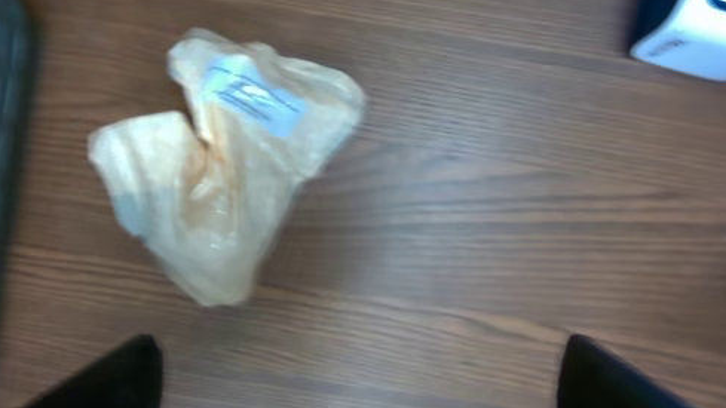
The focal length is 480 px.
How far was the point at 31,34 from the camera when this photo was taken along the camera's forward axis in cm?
35.7

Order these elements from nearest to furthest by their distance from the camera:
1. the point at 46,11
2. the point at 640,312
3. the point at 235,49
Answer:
the point at 235,49 → the point at 46,11 → the point at 640,312

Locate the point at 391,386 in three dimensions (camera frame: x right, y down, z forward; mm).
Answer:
(22, 145, 387)

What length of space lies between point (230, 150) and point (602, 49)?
29.8 cm

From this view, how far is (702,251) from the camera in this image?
0.39m

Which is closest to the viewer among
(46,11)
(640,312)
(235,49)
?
(235,49)

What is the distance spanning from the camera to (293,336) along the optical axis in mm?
381

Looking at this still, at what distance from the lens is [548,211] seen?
1.266 ft

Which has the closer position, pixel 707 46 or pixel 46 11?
pixel 707 46

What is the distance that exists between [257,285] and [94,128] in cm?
17.5

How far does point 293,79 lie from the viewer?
0.34 metres

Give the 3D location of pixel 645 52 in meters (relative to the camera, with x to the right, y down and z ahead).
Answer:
(0.214, -0.115, 0.365)

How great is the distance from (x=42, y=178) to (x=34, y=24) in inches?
4.67

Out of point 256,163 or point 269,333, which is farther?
point 269,333

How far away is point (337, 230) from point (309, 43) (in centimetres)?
14.7

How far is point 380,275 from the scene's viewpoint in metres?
0.38

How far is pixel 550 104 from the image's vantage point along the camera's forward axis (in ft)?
1.25

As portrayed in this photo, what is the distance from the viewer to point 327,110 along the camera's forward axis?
1.114 ft

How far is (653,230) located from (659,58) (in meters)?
0.14

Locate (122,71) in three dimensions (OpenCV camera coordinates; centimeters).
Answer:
(-18.5, -10.2, 36.4)

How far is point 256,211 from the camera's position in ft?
1.11

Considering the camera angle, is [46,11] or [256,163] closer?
[256,163]

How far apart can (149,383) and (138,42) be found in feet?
1.10
